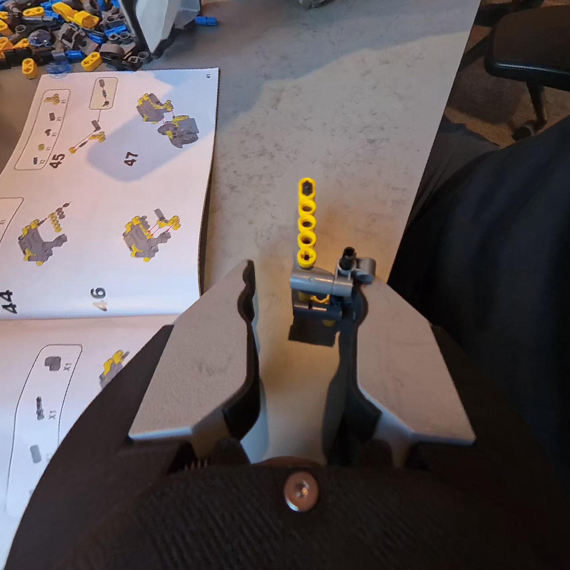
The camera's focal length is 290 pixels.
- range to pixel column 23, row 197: 177 millimeters
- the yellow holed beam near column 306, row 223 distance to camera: 129 millimeters
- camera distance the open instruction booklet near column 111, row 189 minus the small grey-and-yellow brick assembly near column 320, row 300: 53 millimeters
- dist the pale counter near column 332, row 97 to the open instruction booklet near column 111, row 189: 156 millimeters
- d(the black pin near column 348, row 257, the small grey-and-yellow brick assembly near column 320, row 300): 24 millimeters
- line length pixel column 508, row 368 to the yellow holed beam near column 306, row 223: 110 millimeters
